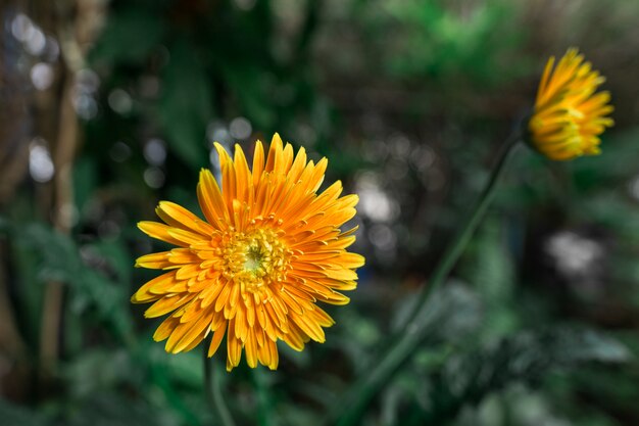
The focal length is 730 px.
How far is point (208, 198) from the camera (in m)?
0.257
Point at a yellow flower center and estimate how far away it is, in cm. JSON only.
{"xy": [254, 258], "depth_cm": 26.9}
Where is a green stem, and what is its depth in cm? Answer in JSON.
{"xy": [463, 230], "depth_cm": 37.8}
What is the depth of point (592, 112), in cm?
34.3
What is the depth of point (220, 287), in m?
0.263
